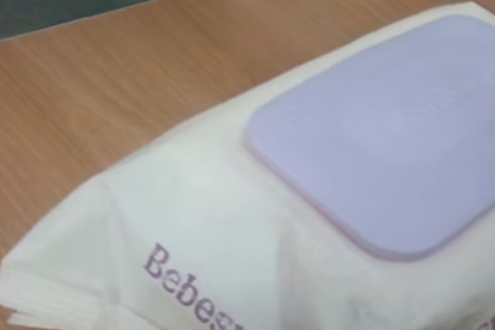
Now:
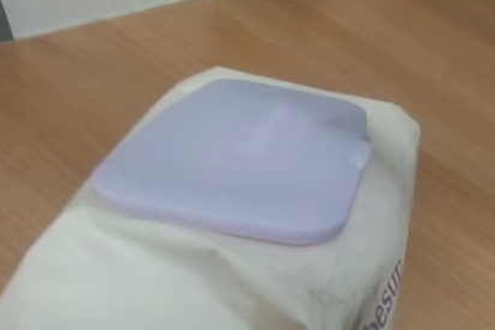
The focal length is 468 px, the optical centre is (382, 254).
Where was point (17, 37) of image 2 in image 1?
out of view
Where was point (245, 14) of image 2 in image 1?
out of view
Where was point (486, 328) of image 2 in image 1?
out of view
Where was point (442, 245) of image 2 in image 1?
out of view
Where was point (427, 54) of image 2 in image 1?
out of view
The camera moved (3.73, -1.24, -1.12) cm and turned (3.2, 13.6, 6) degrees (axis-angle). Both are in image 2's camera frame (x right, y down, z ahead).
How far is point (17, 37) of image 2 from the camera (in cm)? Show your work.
Same point in image 1: out of view, so can't triangulate
Depth by eye: about 27.1 cm
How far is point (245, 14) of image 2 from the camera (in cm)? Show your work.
Same point in image 1: out of view, so can't triangulate
Depth by eye: about 36.4 cm
